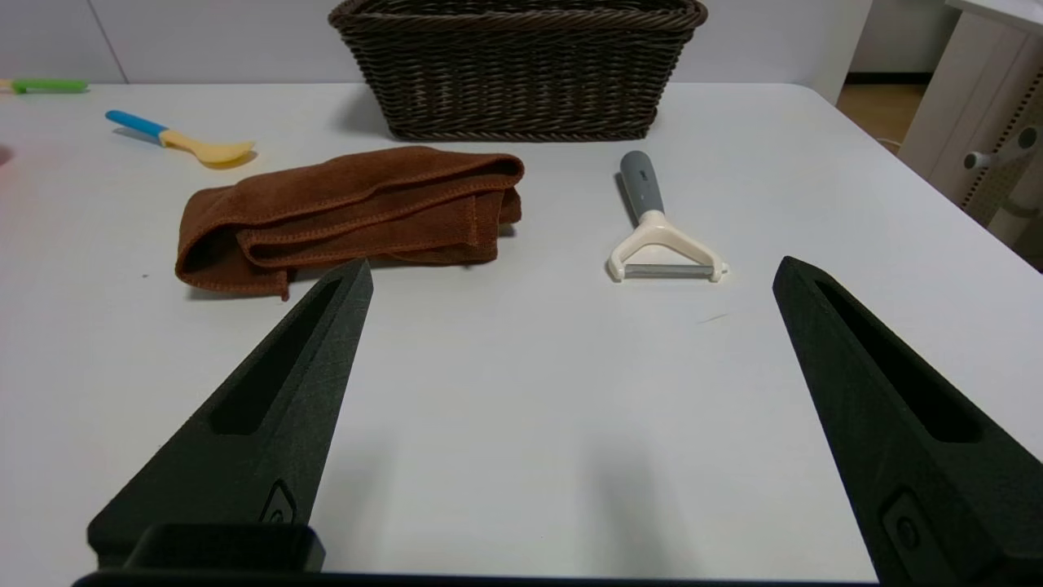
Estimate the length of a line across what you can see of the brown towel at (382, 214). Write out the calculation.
Actual size ≈ 18.6 cm
Edge pixels: (178, 252), (514, 190)
Size in pixels = √((514 − 178)² + (252 − 190)²) = 342 px
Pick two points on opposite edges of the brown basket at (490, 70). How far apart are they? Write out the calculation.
Actual size ≈ 25.4 cm
Edge pixels: (362, 70), (671, 70)
Size in pixels = 671 − 362 = 309 px
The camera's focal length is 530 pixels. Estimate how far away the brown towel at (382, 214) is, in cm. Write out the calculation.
Distance = focal length × actual size / size in pixels = 530 × 18.6 / 342 = 28.8 cm
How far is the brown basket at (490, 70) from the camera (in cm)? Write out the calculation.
Distance = focal length × actual size / size in pixels = 530 × 25.4 / 309 = 43.6 cm
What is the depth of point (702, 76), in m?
0.61
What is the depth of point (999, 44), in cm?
115.0
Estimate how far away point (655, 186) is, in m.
0.37
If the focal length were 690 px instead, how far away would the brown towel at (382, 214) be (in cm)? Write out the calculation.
Distance = focal length × actual size / size in pixels = 690 × 18.6 / 342 = 37.5 cm
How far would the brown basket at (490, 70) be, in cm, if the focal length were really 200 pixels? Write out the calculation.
Distance = focal length × actual size / size in pixels = 200 × 25.4 / 309 = 16.4 cm
